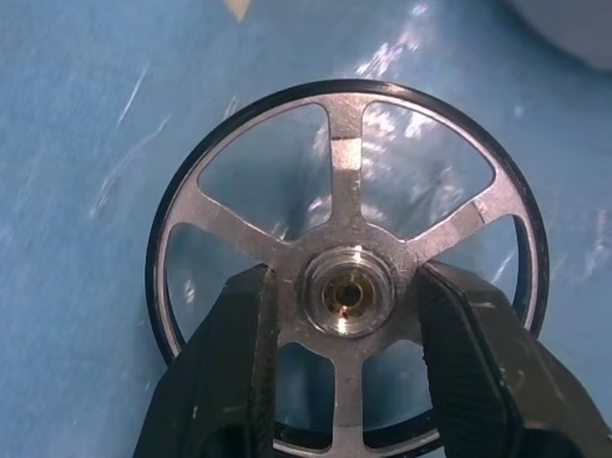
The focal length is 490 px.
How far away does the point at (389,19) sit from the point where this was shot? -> about 145 mm
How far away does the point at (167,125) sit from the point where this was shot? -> about 134 mm
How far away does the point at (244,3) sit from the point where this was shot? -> about 142 mm
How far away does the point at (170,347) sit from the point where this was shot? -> about 98 mm
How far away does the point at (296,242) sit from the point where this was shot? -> about 92 mm
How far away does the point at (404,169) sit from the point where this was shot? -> about 137 mm
